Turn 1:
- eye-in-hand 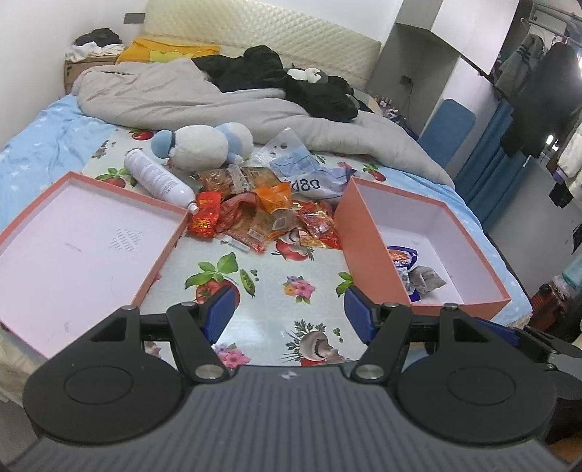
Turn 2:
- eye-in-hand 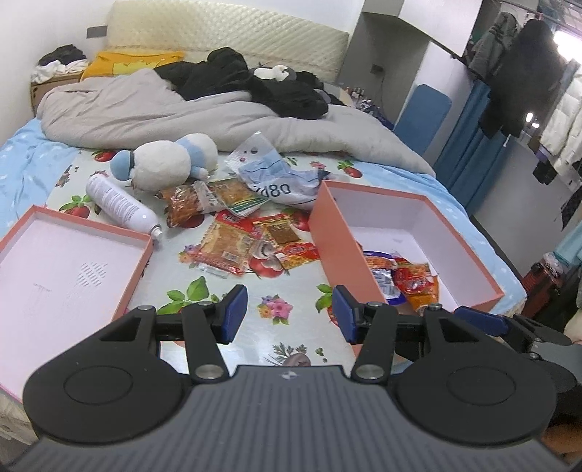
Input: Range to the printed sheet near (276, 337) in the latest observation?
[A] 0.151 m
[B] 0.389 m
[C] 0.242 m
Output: [B] 0.389 m
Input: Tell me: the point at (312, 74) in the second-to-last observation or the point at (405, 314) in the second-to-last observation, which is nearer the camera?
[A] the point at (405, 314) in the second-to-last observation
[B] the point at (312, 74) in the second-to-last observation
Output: [A] the point at (405, 314) in the second-to-last observation
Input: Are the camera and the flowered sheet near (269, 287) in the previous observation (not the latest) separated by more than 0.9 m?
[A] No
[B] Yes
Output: [A] No
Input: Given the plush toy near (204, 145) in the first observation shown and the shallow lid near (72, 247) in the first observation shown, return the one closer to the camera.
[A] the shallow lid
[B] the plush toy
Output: [A] the shallow lid
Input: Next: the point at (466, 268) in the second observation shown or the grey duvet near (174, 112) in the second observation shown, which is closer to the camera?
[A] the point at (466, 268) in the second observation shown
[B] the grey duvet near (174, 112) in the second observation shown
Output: [A] the point at (466, 268) in the second observation shown
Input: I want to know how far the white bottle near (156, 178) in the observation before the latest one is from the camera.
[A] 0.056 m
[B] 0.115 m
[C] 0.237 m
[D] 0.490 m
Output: [D] 0.490 m
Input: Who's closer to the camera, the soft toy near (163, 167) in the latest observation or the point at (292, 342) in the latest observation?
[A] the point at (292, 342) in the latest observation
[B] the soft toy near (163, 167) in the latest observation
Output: [A] the point at (292, 342) in the latest observation
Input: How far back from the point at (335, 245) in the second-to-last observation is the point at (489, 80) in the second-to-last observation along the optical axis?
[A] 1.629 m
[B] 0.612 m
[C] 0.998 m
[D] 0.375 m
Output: [C] 0.998 m
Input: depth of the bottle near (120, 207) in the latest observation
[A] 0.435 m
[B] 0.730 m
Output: [A] 0.435 m
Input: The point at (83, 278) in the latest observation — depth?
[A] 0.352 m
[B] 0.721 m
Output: [A] 0.352 m
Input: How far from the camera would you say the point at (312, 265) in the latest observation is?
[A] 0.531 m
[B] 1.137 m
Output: [A] 0.531 m
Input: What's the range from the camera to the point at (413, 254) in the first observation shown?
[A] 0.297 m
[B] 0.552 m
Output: [B] 0.552 m
